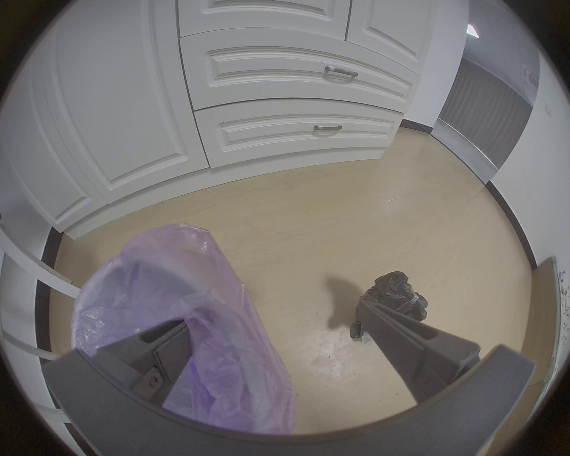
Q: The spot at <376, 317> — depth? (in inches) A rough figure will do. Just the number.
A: 3
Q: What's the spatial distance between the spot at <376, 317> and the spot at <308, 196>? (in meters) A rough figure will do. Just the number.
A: 0.46
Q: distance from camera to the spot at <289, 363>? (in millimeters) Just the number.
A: 249
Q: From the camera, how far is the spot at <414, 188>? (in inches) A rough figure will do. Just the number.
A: 23
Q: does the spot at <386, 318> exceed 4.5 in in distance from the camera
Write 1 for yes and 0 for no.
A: 0
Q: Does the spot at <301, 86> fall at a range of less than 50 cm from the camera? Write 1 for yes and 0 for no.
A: 1
